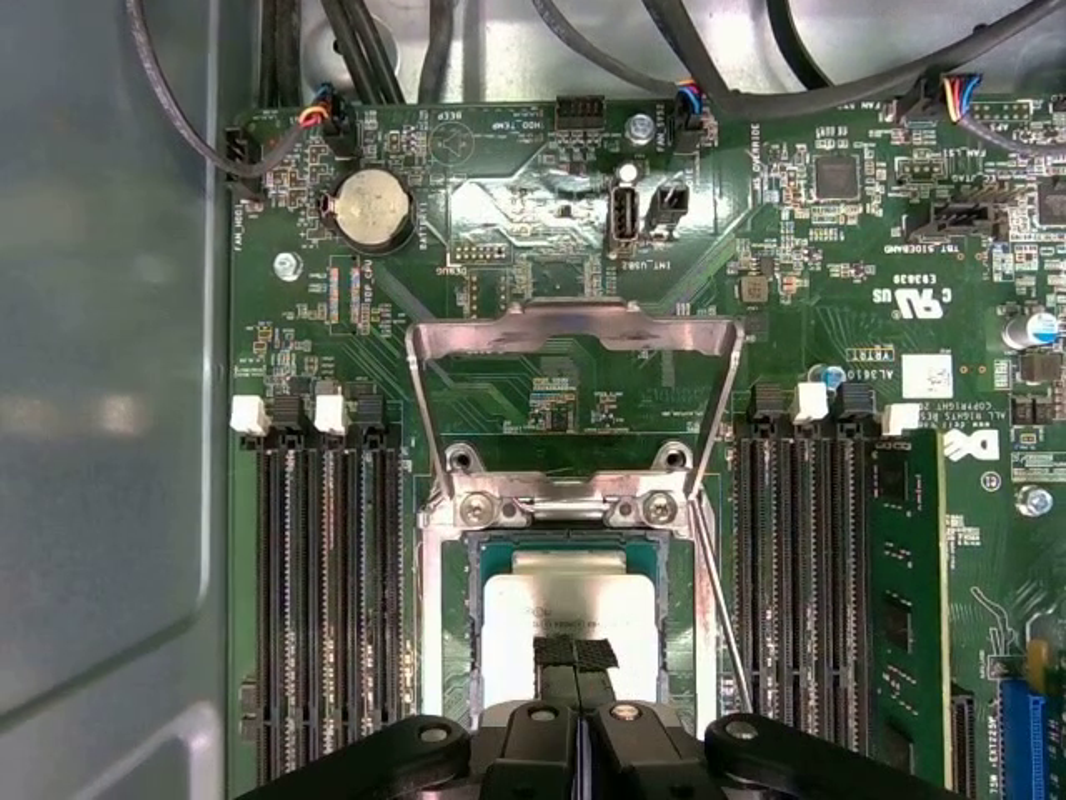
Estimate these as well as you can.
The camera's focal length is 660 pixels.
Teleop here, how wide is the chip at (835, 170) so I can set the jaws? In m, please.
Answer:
0.011
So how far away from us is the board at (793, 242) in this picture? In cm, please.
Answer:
17.3
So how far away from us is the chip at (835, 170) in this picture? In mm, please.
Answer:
173
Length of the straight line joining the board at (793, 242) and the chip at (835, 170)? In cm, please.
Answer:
2.2
